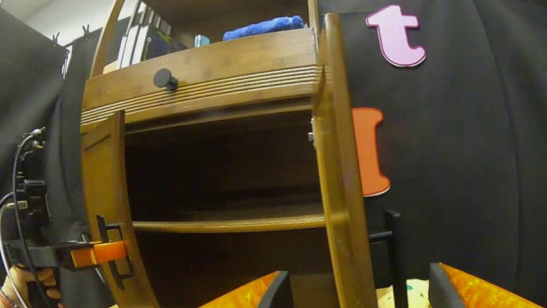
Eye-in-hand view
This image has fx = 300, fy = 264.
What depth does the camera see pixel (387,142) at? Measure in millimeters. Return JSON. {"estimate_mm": 923}
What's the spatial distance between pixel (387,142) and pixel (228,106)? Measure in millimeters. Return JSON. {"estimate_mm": 621}
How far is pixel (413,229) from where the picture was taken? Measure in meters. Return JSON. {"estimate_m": 0.883}
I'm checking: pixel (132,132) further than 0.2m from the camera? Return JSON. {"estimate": true}
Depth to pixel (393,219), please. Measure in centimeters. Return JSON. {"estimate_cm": 22.4}
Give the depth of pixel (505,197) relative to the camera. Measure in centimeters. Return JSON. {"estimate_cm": 76.2}
